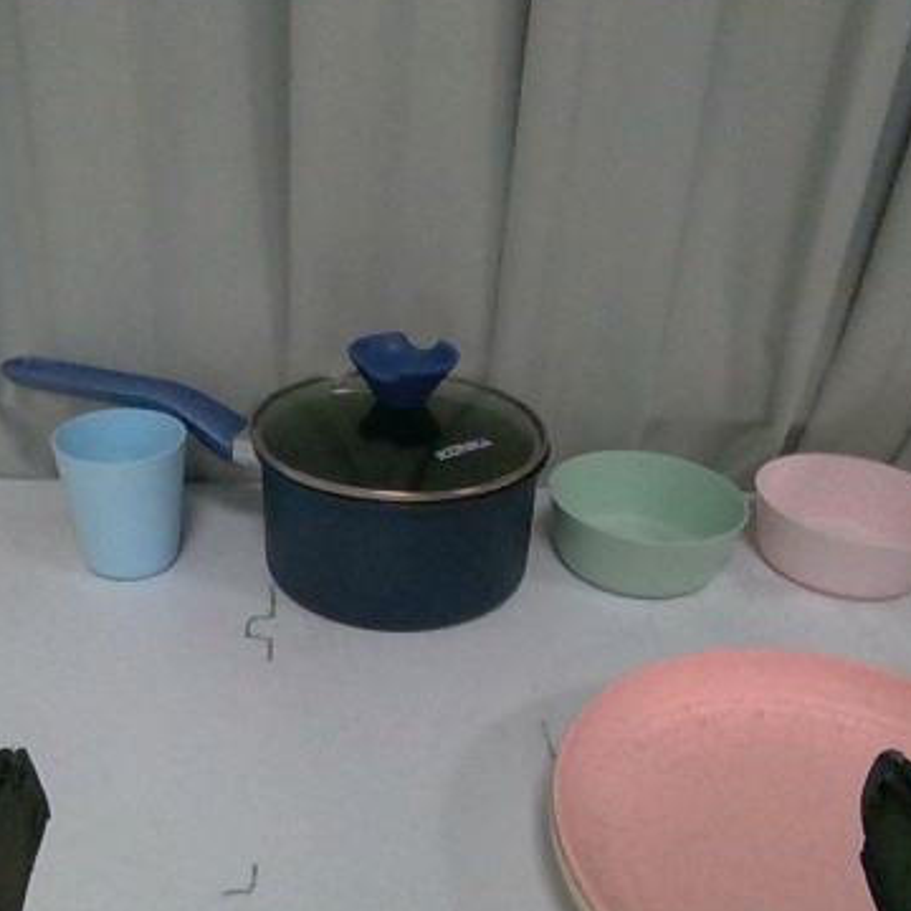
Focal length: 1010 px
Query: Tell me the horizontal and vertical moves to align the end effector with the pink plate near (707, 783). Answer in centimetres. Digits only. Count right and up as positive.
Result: [15.5, -24.5]
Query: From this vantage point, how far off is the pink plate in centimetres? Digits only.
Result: 44.7
